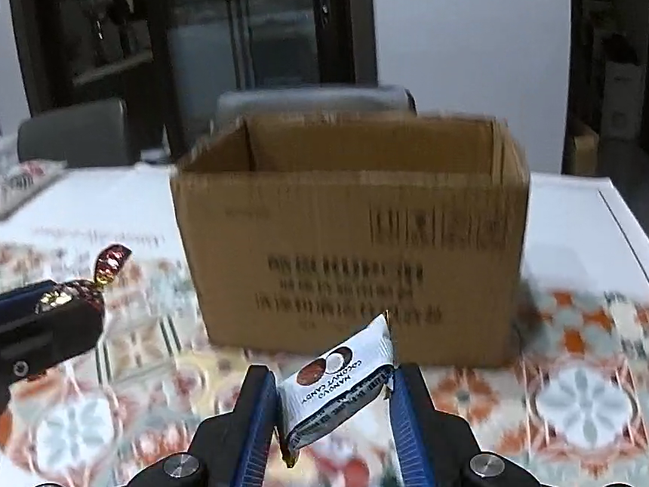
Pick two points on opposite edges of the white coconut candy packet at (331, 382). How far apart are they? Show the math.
True size ≈ 1.9 cm
Opposite edges: (315, 358), (354, 414)
Apparent size = √((354 − 315)² + (414 − 358)²) = 68 px
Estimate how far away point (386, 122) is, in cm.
38.8
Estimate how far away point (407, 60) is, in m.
1.318
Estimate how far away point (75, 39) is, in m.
2.452
